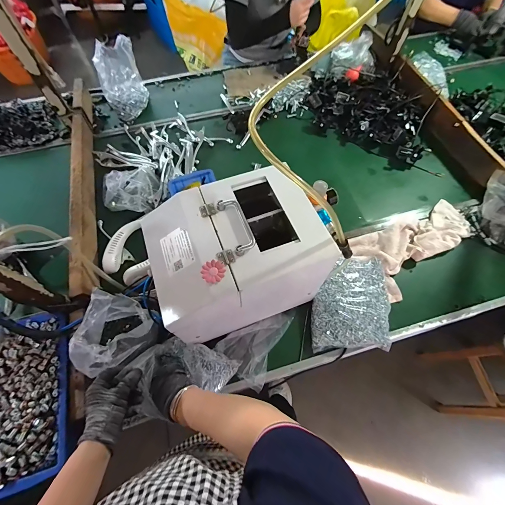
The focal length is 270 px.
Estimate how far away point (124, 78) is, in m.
0.877
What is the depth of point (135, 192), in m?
0.767
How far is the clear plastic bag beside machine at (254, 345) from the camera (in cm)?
63.5
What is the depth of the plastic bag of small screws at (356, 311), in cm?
66.4
